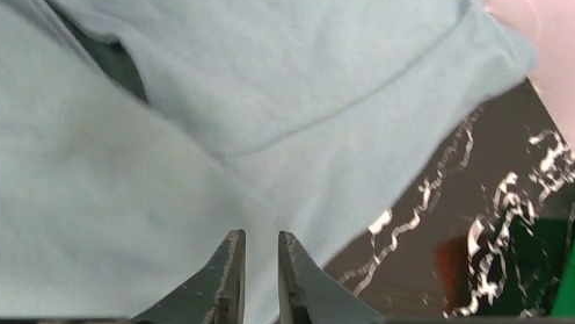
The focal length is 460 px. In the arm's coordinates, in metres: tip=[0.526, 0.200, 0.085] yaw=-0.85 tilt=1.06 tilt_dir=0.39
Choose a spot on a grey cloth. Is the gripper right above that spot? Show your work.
Grey cloth: pixel (315, 40)
Going straight down, the gripper lands at: (203, 240)
Error right in the picture ≈ 0.070 m
Error up in the picture ≈ 0.106 m
Picture right, in the arm's axes = (cos(yaw), sin(yaw)) = (cos(-0.85), sin(-0.85)) = (0.660, -0.751)
Picture up, in the arm's axes = (-sin(yaw), cos(yaw)) = (0.751, 0.660)
Move = error right × picture right + error up × picture up = 0.070 × (0.660, -0.751) + 0.106 × (0.751, 0.660) = (0.126, 0.017) m
Goal = tip + move = (0.526, 0.200) + (0.126, 0.017) = (0.652, 0.217) m
Length of the move = √(0.126² + 0.017²) = 0.127 m
Lined up (within 0.02 m)? 0.127 ≥ 0.02, so no
